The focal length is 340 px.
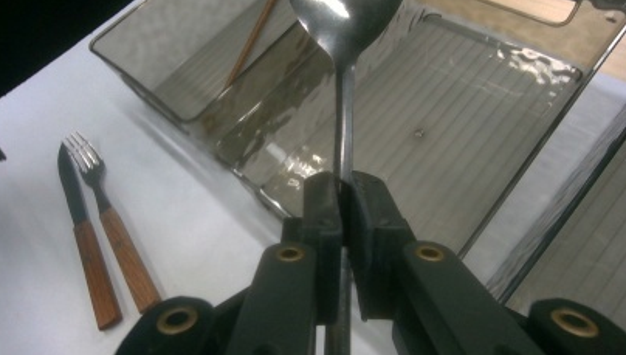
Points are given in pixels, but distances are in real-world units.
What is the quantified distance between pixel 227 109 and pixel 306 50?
84 mm

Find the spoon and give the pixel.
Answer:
(344,19)

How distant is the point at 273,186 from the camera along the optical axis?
281 millimetres

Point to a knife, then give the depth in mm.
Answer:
(78, 222), 293 mm

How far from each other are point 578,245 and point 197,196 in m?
0.286

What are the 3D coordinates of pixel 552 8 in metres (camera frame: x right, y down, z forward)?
(0.188, -0.132, 0.263)

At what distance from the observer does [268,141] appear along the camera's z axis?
300 millimetres

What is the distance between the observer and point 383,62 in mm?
319

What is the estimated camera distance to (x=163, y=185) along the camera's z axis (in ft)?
0.992

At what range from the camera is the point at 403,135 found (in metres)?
0.282

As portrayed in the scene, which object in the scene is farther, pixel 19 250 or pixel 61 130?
pixel 61 130

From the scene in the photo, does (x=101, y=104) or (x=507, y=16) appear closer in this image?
(x=507, y=16)

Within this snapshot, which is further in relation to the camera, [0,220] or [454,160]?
[0,220]

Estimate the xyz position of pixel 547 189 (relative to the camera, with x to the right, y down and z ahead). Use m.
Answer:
(0.170, 0.009, 0.243)

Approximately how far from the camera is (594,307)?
0.206 metres

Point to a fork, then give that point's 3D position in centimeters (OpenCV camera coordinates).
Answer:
[112,222], at (-16.9, 3.8, 28.0)

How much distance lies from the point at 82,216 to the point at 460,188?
320 mm

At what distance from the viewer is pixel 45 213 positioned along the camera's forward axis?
1.016 ft

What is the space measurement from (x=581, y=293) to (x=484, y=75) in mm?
184

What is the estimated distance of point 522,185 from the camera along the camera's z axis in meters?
0.247
